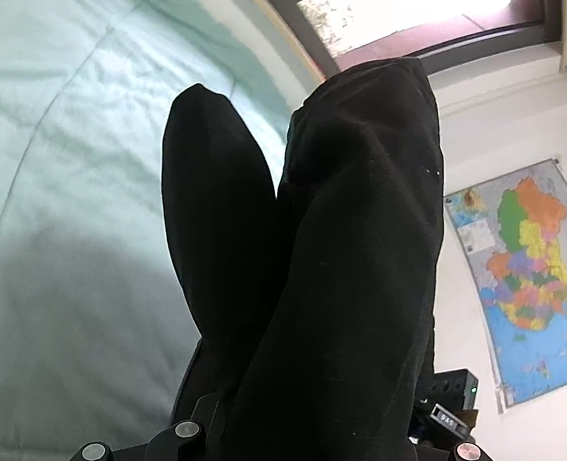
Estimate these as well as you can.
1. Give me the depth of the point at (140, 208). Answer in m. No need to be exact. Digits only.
0.42
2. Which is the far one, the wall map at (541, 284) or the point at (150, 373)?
wall map at (541, 284)
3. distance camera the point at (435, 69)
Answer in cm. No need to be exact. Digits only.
111
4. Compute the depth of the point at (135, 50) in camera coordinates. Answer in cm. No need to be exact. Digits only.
52
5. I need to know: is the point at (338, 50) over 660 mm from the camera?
Yes
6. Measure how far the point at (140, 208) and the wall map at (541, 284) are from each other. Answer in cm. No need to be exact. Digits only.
126
